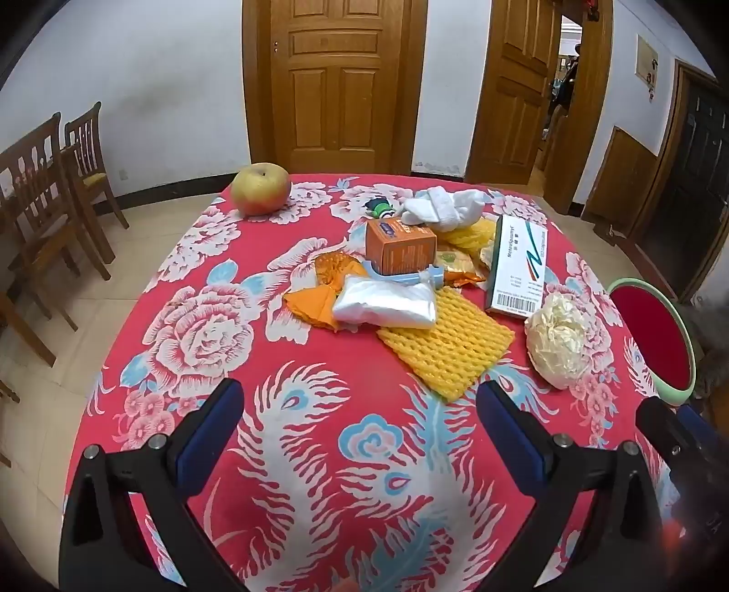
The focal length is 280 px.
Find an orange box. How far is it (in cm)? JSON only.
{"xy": [400, 245], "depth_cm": 21.9}
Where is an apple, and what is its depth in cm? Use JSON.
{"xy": [260, 188], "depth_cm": 28.9}
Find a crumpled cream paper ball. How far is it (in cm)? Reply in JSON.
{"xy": [558, 341], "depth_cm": 16.5}
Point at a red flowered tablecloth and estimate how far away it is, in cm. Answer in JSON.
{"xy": [214, 291], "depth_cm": 23.5}
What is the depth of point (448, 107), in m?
1.249
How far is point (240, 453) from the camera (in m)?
0.141
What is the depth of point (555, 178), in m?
1.707
